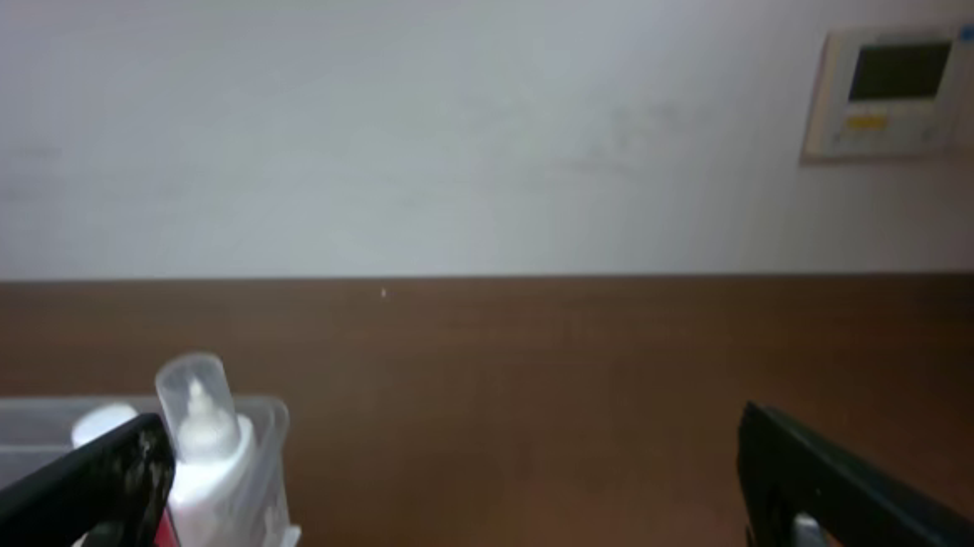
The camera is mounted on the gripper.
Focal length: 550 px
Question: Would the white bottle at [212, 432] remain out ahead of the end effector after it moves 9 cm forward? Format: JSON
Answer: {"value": true}

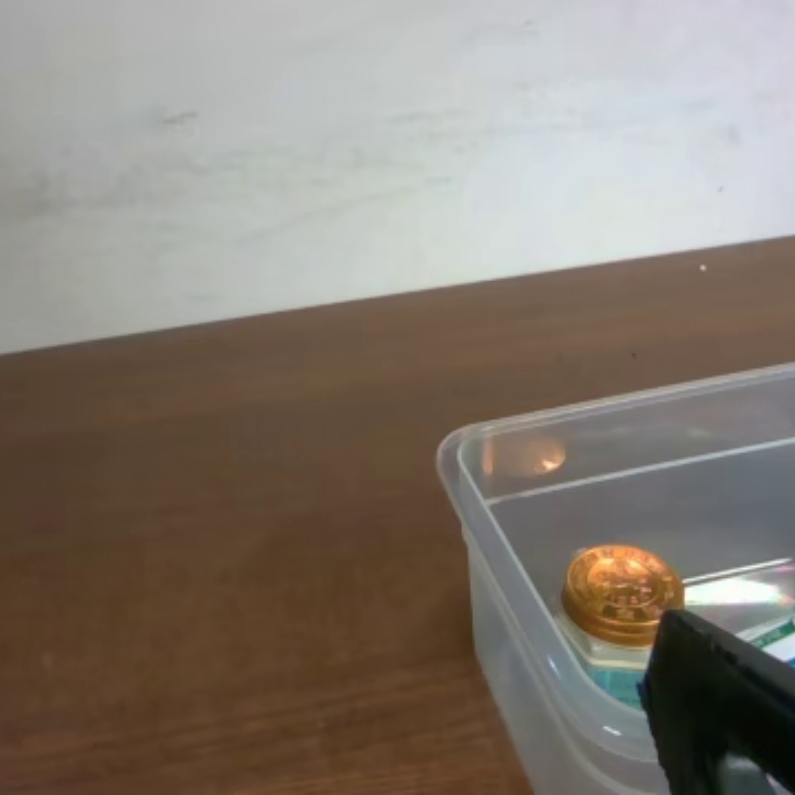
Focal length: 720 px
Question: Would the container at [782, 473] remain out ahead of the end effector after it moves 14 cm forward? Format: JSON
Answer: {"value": true}

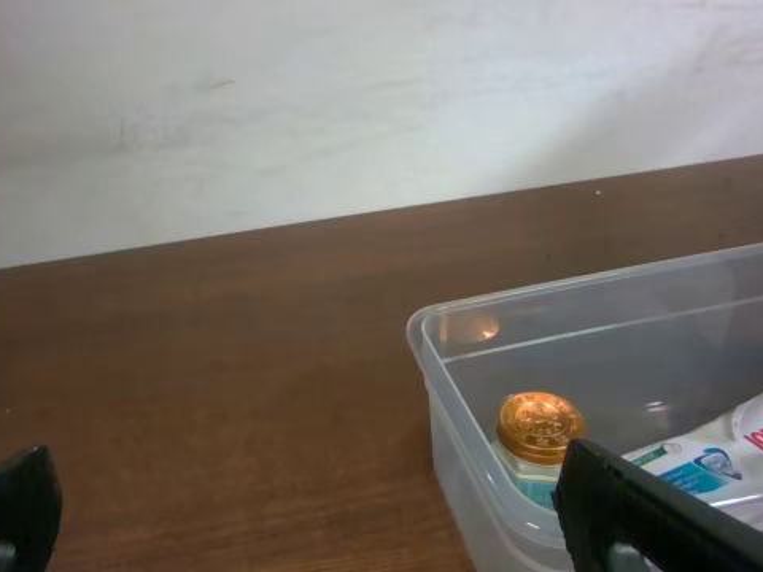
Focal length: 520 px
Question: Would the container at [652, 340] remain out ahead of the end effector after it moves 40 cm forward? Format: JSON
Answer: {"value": false}

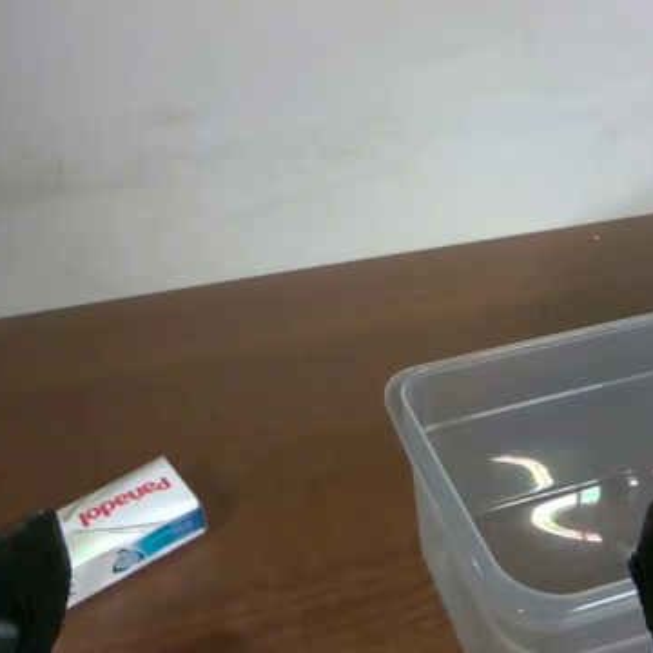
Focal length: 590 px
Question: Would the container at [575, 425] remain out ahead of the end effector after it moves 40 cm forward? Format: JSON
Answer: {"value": false}

